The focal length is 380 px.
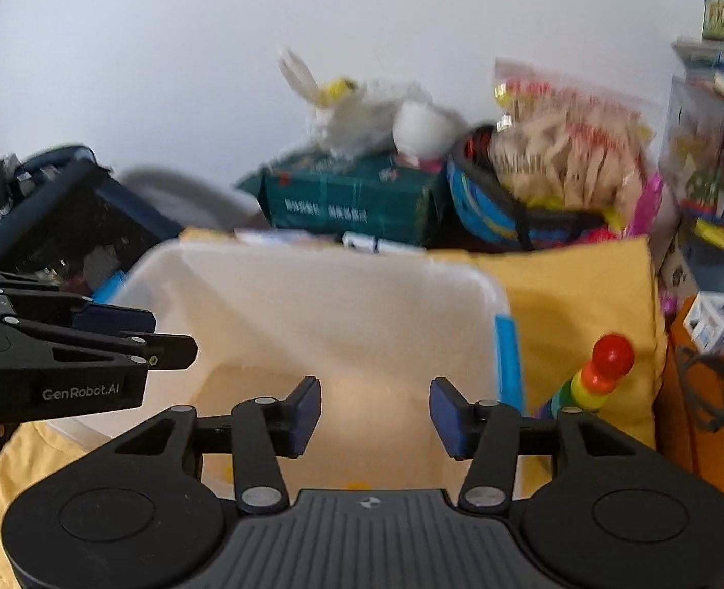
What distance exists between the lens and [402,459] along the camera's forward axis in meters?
0.273

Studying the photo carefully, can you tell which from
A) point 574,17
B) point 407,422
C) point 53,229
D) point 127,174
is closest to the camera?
point 407,422

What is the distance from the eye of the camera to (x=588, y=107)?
15.16 inches

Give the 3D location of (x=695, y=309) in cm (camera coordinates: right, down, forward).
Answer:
(28.1, 1.2, 23.1)

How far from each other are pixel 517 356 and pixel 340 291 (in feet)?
0.432

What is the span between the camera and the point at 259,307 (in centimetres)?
29.2

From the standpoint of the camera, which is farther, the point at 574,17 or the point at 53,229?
the point at 53,229

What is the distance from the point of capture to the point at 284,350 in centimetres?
31.7

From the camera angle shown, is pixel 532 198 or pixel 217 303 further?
pixel 532 198

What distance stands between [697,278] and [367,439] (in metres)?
0.448

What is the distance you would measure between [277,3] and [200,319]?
56.6cm

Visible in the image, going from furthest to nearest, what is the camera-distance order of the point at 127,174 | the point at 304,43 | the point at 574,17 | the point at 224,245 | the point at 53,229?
the point at 127,174 → the point at 304,43 → the point at 53,229 → the point at 574,17 → the point at 224,245

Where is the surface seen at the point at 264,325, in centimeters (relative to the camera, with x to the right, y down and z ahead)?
(-7.9, 2.5, 30.4)

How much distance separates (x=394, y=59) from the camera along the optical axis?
52.2 cm

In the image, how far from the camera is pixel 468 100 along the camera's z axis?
0.521 metres

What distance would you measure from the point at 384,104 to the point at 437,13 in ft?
0.581

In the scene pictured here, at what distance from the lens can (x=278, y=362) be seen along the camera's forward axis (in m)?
0.328

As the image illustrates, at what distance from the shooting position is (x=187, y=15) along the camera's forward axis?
1.854 feet

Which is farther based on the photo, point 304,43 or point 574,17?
point 304,43

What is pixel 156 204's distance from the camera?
95.7 centimetres

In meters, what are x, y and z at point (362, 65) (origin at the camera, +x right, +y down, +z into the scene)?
(-0.003, -0.375, 0.547)

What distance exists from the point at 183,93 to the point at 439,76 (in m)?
0.556

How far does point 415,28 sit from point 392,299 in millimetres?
466
